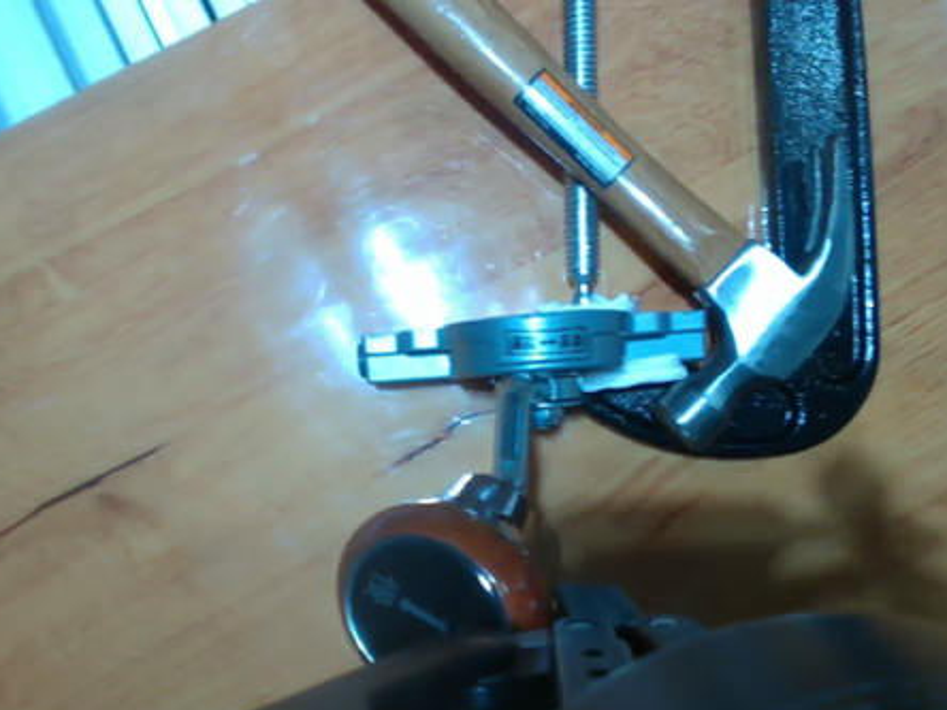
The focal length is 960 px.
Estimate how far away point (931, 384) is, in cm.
44.1
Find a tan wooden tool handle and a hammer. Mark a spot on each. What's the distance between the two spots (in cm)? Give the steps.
Tan wooden tool handle: pixel (517, 65), depth ≈ 40.3 cm
Hammer: pixel (773, 301), depth ≈ 39.8 cm
Difference across the image ≈ 14.4 cm
Depth difference = 40.3 − 39.8 = 0.5 cm
Distance = √(difference across the image² + depth difference²) = √(14.4² + 0.5²) = 14.4 cm
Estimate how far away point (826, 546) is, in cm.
44.4
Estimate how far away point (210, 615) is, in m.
0.46
